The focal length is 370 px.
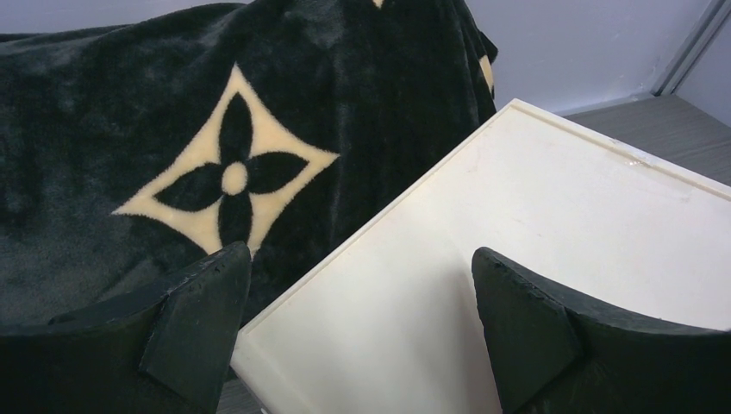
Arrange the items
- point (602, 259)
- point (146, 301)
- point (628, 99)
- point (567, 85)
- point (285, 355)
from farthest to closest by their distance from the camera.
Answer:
point (628, 99), point (567, 85), point (602, 259), point (285, 355), point (146, 301)

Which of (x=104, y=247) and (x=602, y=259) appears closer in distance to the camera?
(x=602, y=259)

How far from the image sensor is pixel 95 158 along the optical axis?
252 millimetres

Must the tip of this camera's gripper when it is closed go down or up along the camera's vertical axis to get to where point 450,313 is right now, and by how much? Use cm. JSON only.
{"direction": "down", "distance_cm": 2.3}

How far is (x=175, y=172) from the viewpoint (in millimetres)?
263

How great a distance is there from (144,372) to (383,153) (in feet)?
0.790

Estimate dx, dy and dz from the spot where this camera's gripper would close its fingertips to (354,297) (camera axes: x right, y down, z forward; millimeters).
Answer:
(-2, 18, 2)

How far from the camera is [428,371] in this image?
0.133 metres

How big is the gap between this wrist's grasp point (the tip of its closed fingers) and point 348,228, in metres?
0.152

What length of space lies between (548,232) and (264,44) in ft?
0.825

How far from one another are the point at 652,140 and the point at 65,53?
772mm

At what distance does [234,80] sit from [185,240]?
12.4 cm

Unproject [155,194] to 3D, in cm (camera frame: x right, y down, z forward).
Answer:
(-14.7, -1.1, 25.9)

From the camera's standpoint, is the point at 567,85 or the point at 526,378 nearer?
the point at 526,378

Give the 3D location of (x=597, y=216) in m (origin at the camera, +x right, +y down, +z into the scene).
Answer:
(0.112, 0.003, 0.179)

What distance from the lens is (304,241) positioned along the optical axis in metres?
0.298

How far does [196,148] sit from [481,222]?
0.204 m

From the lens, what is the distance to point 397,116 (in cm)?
29.9

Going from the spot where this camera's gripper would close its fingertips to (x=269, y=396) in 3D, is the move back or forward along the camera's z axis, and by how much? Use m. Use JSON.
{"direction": "back", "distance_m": 0.023}

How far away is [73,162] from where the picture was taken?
0.249m

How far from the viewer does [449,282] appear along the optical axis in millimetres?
156

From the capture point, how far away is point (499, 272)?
11.8 cm

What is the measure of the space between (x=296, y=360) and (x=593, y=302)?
98 millimetres

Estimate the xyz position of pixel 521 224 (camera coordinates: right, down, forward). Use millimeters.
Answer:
(74, 7, 177)

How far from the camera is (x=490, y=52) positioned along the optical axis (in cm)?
50.5

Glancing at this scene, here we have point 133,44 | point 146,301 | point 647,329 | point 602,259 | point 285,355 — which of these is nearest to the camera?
point 647,329

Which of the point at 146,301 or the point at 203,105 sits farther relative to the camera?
the point at 203,105
